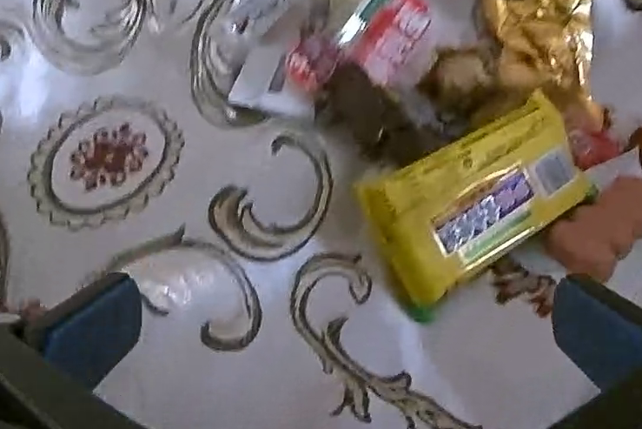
The yellow packet at (446, 216) is approximately 4.9 centimetres in width.
Looking through the camera, the yellow packet at (446, 216) is about 24.5 centimetres away.
